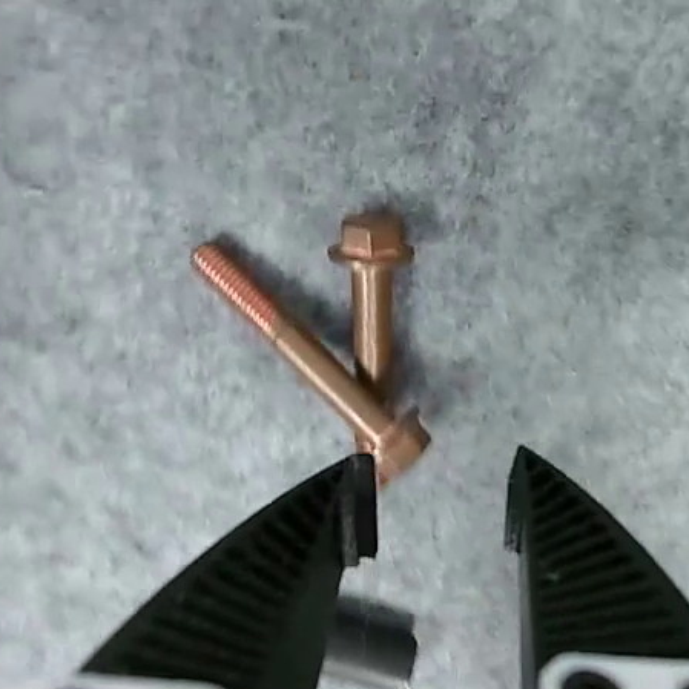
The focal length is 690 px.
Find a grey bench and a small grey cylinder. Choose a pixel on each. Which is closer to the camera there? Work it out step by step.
Grey bench: at (665, 232), depth ≈ 16.6 cm
Small grey cylinder: at (373, 643), depth ≈ 20.8 cm
Depths: 16.6 < 20.8
Closer to the camera: grey bench
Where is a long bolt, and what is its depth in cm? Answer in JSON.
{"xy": [303, 352], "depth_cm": 16.5}
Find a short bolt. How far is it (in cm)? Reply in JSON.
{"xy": [370, 299], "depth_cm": 16.2}
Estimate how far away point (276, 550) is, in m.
0.103
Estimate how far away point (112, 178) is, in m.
0.167
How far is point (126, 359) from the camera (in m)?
0.184
